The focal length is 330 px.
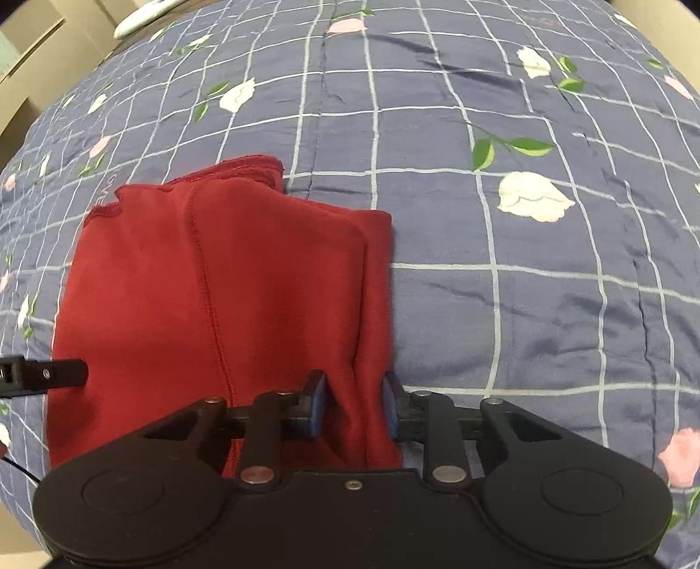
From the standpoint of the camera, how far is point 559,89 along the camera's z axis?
20.2 cm

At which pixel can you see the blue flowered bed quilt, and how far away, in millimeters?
[524, 307], 160 millimeters

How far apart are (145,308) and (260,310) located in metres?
0.073

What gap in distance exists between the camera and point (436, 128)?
208 mm

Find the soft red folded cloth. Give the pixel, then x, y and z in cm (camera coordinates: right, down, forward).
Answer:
[263, 298], at (-4.1, -0.2, 14.4)

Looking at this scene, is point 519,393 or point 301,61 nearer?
point 519,393

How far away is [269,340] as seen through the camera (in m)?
0.142

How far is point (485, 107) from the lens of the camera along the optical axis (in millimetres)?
208

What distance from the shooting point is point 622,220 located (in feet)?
0.531

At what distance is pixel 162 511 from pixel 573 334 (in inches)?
7.49

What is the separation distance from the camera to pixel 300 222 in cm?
15.0

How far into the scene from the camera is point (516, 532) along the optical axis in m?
0.038

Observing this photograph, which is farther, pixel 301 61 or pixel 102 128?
pixel 102 128

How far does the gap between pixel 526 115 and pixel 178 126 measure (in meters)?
0.341

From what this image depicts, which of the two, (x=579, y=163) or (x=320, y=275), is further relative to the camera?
(x=579, y=163)

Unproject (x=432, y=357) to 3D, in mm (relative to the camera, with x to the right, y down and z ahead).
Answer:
(40, 28, 163)

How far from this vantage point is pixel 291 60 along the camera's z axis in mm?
268

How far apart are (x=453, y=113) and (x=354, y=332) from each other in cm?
18.5

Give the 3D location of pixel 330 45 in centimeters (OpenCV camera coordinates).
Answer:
(-2.4, -26.9, 26.4)
